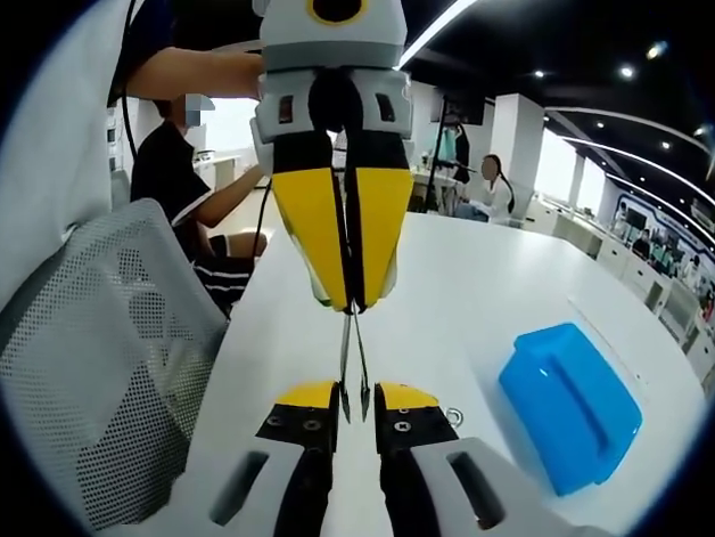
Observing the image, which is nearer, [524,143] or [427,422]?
[427,422]

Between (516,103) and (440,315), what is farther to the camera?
(516,103)

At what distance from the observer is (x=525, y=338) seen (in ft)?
0.580

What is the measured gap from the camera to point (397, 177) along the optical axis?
82 mm

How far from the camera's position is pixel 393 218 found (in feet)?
0.255

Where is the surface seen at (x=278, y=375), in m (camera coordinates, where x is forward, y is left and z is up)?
(0.187, 0.069, -0.093)

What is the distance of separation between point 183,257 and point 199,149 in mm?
4925

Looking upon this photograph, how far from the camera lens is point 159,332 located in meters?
0.156

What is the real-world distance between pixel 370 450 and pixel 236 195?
2.220 feet

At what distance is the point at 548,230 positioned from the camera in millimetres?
2324

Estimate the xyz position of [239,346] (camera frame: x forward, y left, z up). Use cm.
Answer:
(20.9, 11.6, -7.5)

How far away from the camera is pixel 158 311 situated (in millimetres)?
160

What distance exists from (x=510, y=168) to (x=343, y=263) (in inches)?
171.15

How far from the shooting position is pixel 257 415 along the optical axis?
0.488 ft

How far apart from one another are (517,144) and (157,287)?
449.6 centimetres

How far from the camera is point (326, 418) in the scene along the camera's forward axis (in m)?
0.072

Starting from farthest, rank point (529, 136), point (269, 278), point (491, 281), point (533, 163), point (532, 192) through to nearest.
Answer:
point (533, 163) → point (529, 136) → point (532, 192) → point (491, 281) → point (269, 278)

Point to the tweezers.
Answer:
[345,354]
